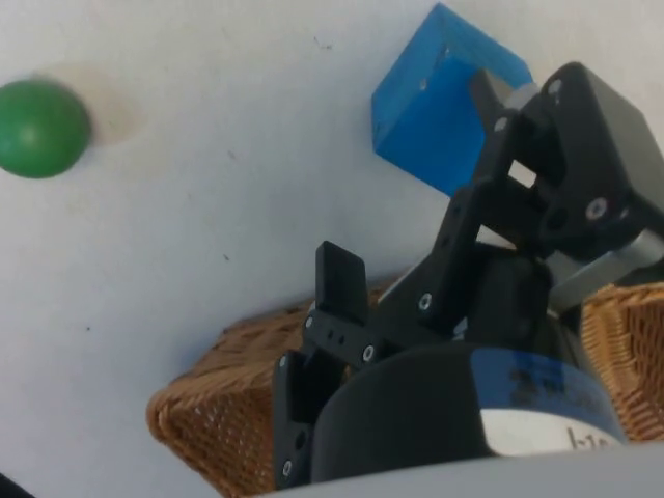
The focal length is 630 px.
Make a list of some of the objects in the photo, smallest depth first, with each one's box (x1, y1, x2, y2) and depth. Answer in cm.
1. blue cube: [371, 4, 532, 195]; 23.8 cm
2. green ball: [0, 80, 91, 178]; 26.9 cm
3. brown wicker basket: [147, 284, 664, 497]; 39.5 cm

